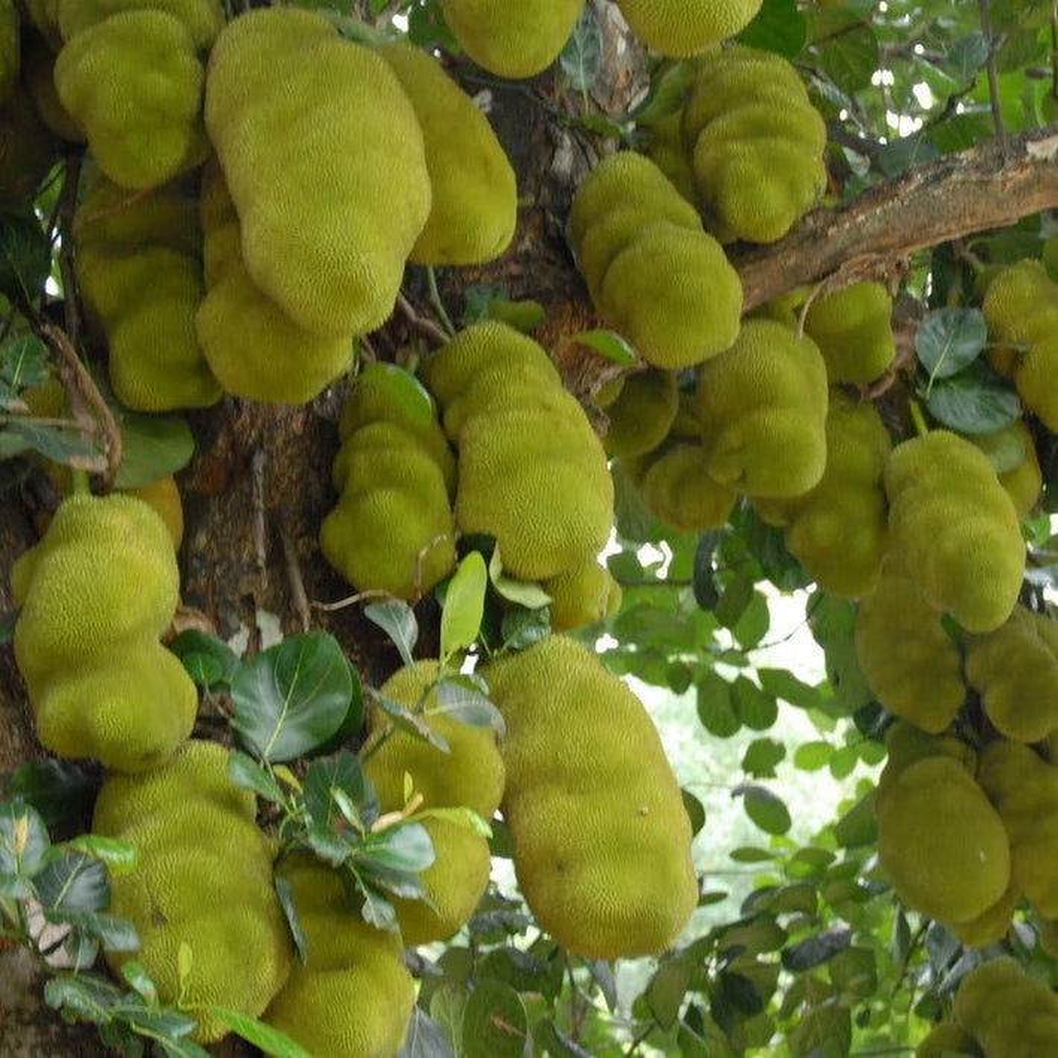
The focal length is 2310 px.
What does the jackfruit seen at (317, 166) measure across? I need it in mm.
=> Around 232 millimetres.
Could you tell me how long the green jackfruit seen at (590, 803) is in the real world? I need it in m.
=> Around 0.386 metres.
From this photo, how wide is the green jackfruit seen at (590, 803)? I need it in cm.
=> Around 20.4 centimetres.
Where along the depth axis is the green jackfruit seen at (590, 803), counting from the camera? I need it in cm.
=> Around 272.9 centimetres.
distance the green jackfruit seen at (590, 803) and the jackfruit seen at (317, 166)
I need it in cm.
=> Around 81.0 centimetres.
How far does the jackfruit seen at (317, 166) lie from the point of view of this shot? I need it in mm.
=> Around 2672 millimetres.
